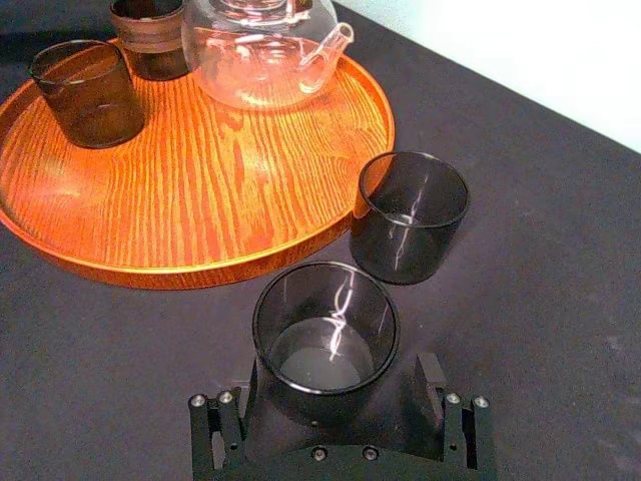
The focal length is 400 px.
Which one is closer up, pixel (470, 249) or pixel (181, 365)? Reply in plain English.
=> Pixel (181, 365), I think.
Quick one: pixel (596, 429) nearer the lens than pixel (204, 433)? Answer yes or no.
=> No.
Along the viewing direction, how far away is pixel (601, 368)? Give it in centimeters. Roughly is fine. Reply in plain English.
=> 22 centimeters or so.
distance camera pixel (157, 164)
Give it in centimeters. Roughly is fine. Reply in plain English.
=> Pixel (157, 164) sits about 31 centimeters away.
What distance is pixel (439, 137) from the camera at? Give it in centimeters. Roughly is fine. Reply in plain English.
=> 35 centimeters from the camera.
